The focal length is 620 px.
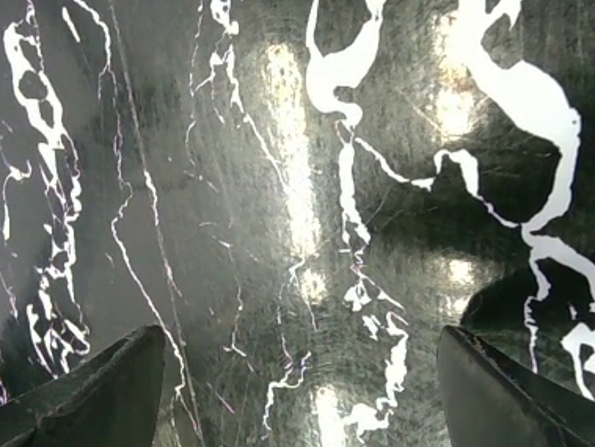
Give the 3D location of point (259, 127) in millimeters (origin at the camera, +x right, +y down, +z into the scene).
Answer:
(-10, -26, 169)

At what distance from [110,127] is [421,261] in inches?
4.48

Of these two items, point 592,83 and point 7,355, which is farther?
point 7,355

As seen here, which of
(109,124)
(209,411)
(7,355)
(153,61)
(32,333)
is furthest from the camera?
(7,355)

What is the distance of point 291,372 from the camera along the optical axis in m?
0.195

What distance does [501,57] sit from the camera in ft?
0.415

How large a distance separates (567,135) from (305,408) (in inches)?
4.67

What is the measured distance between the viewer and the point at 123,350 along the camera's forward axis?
0.124 metres

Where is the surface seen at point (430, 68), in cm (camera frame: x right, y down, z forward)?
(2.9, -3.4, 13.6)

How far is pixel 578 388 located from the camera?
5.48 inches

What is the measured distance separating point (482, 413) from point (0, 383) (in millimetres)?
303

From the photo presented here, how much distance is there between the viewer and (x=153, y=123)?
0.193m

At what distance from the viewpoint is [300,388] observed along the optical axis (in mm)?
194

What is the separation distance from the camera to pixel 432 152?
14.2 cm

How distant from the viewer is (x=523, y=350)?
0.145m

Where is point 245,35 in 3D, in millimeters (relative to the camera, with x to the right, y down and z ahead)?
(-13, -48, 161)

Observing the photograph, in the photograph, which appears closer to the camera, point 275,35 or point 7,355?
point 275,35

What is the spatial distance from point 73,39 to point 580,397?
0.180m

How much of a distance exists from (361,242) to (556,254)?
0.161 feet

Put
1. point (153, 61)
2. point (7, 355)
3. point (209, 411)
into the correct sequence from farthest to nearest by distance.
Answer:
point (7, 355) > point (209, 411) > point (153, 61)

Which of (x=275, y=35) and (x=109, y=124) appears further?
(x=109, y=124)

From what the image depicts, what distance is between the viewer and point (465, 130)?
5.35 inches

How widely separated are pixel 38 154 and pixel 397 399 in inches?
6.32
